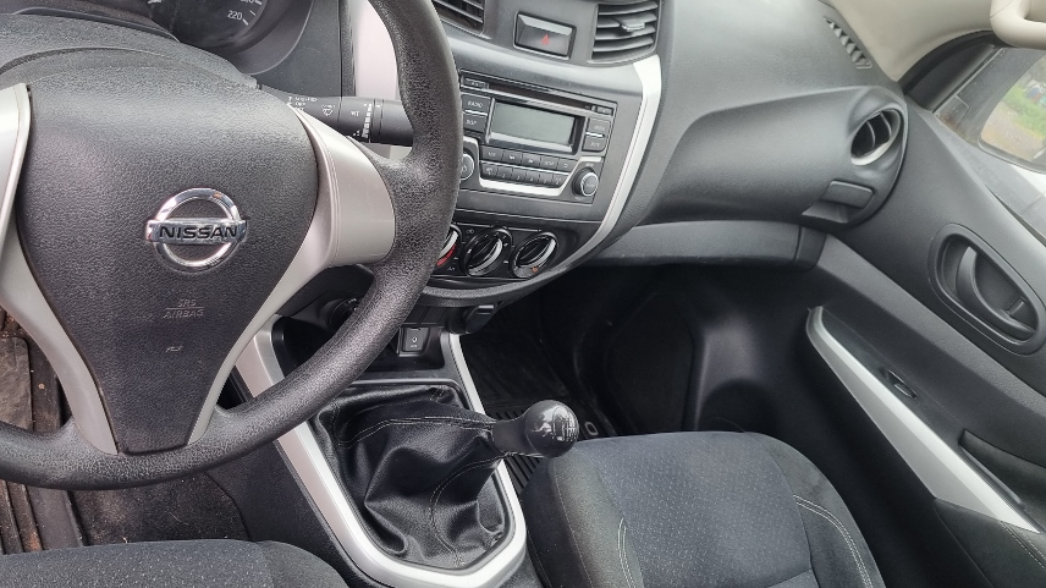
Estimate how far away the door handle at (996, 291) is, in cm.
113.6
